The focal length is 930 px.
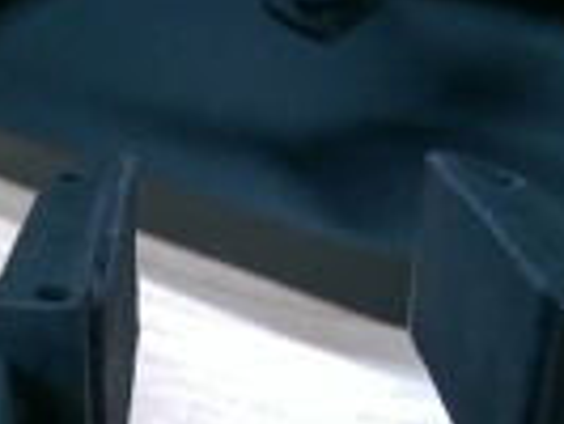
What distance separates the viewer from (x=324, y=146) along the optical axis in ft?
0.978

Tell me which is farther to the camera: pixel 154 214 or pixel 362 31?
pixel 362 31

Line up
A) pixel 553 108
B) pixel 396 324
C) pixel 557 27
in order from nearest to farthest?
1. pixel 396 324
2. pixel 553 108
3. pixel 557 27

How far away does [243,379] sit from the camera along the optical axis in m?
0.243

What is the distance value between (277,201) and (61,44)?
0.137 m

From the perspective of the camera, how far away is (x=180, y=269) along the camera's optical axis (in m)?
0.273

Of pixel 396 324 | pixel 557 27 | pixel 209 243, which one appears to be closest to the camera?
pixel 396 324

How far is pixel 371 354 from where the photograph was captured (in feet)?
0.799

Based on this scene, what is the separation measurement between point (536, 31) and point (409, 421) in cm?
15.8

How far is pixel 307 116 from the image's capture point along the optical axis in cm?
31.1

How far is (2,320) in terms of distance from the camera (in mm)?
71

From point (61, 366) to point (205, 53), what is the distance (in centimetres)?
28.3

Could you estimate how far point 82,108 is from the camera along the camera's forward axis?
1.093 feet

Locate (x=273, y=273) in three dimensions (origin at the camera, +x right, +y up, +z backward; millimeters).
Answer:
(-3, -17, -260)

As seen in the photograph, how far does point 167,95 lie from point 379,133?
8.1 cm

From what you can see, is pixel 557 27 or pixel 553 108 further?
pixel 557 27

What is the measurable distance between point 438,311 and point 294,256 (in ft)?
0.496

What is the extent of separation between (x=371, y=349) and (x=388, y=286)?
1.9 cm

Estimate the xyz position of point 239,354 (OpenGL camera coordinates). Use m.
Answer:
(-0.012, -0.038, -0.249)

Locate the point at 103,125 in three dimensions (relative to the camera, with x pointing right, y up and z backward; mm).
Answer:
(-64, 31, -325)

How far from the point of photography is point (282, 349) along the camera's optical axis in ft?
0.814

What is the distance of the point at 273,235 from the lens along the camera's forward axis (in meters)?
0.246
